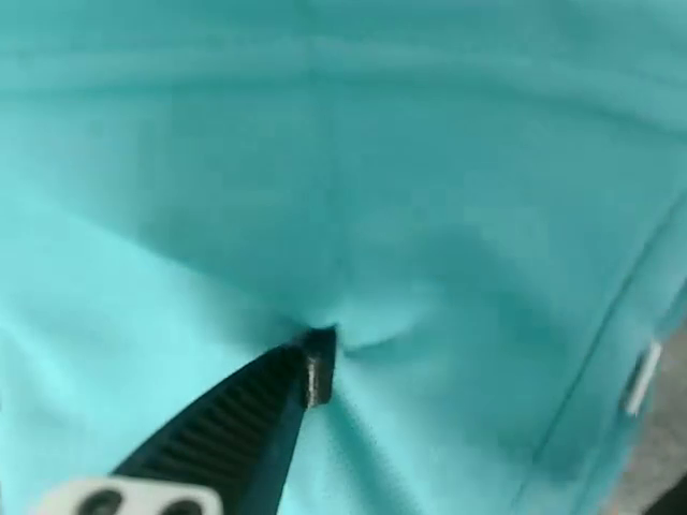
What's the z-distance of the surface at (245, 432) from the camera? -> Depth: 9.2 centimetres.
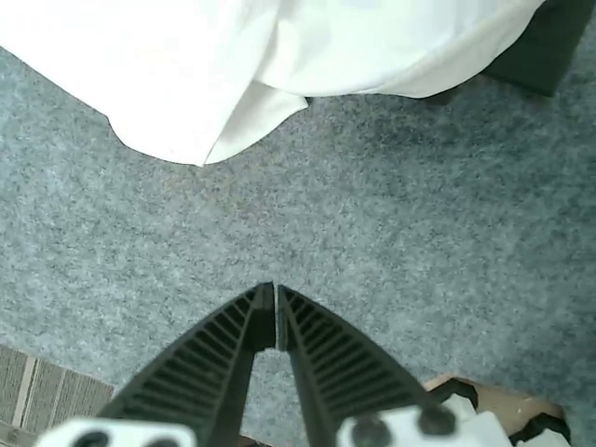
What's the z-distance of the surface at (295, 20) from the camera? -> Depth: 14.4 centimetres.
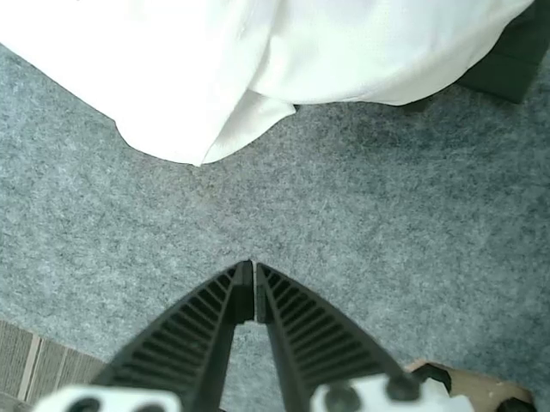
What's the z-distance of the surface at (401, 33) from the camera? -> Depth: 15.2 centimetres.
